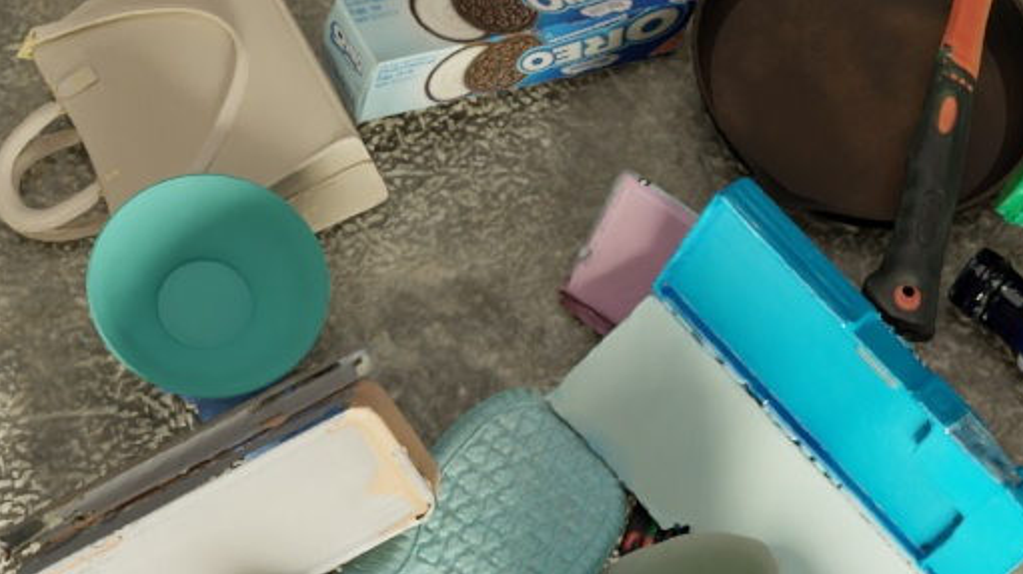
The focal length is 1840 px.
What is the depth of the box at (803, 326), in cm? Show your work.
Edge pixels: (682, 238), (964, 509)
Physical size: about 22.0 cm
Apparent size = sqrt((964 - 682)^2 + (509 - 238)^2) = 391 px
Distance = focal length * physical size / apparent size = 1840 * 22.0 / 391 = 103.5 cm
